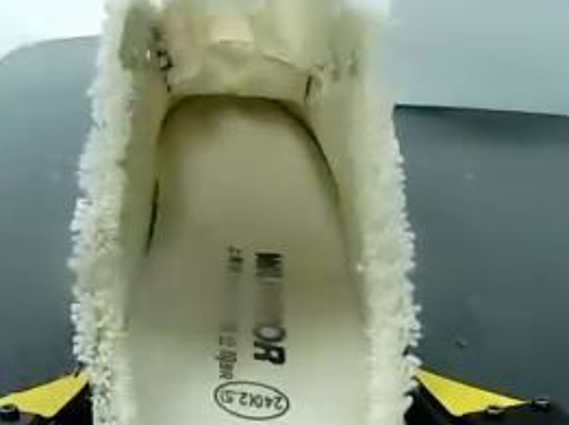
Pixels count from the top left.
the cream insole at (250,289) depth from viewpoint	12.3 centimeters.
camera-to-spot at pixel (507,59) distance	37.5 centimeters.
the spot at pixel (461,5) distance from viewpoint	33.9 centimeters.
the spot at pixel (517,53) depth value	37.4 centimeters.
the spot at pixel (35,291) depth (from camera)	15.6 centimeters.
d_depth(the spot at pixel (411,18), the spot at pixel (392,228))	23.6 centimeters.
